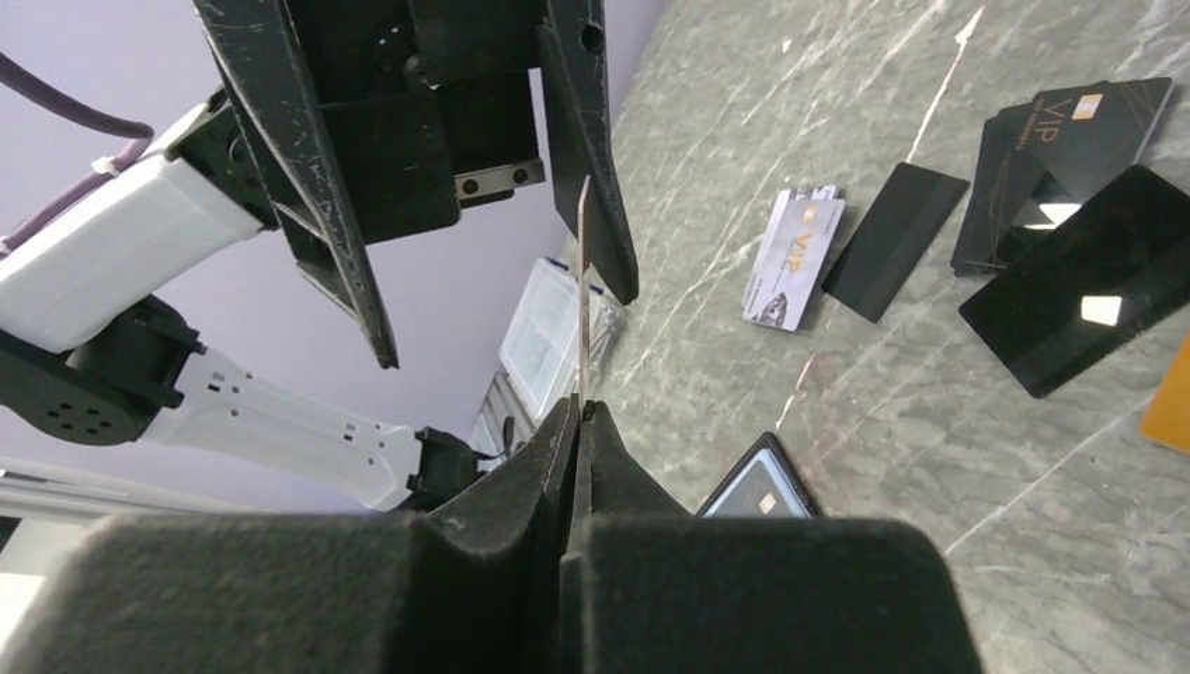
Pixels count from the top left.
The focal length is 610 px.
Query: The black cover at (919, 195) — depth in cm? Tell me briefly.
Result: The estimated depth of the black cover at (919, 195) from the camera is 33.2 cm.
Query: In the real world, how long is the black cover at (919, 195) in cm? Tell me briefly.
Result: The overall length of the black cover at (919, 195) works out to 8.5 cm.
